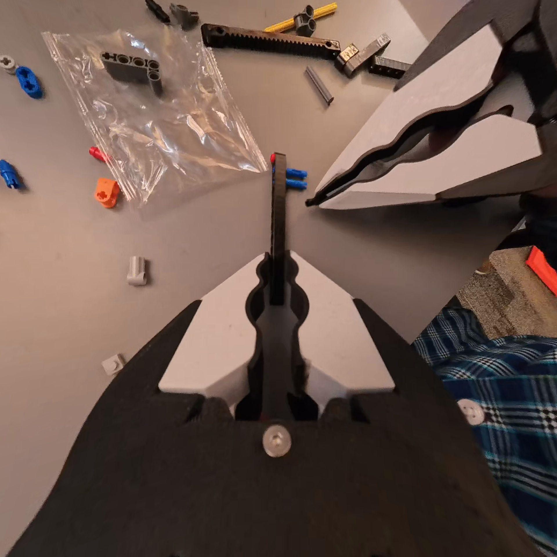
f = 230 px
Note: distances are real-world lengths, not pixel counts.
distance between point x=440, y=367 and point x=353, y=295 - 3.9 inches
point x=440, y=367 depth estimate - 7.4 inches
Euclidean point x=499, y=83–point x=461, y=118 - 0.9 inches
